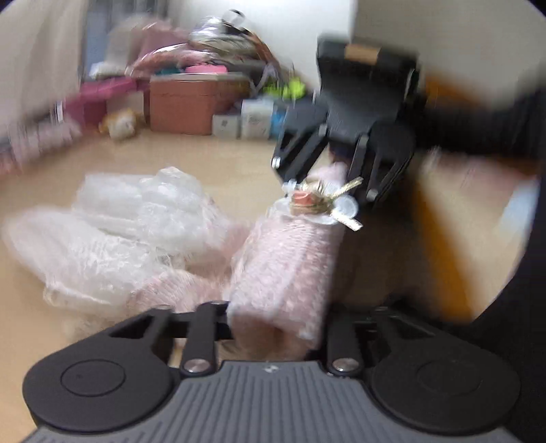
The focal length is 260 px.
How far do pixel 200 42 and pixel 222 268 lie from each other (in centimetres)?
85.4

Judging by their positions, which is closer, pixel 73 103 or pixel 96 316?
pixel 96 316

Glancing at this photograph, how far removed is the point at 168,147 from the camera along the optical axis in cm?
46.5

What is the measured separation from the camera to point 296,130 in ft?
0.744

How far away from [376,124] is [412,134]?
36 millimetres

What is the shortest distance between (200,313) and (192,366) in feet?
0.110

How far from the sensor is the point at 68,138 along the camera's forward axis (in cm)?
44.0

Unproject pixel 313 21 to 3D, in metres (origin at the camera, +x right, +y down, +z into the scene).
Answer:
(0.184, -0.932, 0.855)

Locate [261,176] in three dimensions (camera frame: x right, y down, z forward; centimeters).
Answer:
(-1.6, -8.2, 38.4)

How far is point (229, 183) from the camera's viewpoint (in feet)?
1.134

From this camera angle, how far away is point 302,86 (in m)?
0.775

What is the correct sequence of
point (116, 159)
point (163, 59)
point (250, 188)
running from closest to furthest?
point (250, 188) < point (116, 159) < point (163, 59)

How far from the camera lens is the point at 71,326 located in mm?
135

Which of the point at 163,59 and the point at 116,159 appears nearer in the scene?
the point at 116,159

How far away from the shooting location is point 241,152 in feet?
1.527

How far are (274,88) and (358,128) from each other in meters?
0.599

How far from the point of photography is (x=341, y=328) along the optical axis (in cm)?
8.4

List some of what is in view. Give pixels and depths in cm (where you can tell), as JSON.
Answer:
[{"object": "white lace skirt", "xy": [129, 231]}, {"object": "pink knit dress", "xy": [283, 265]}, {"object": "brown box", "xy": [186, 104], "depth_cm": 51.8}, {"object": "plush toy", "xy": [119, 126], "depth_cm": 48.4}, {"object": "small flower brooch", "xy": [320, 203]}]
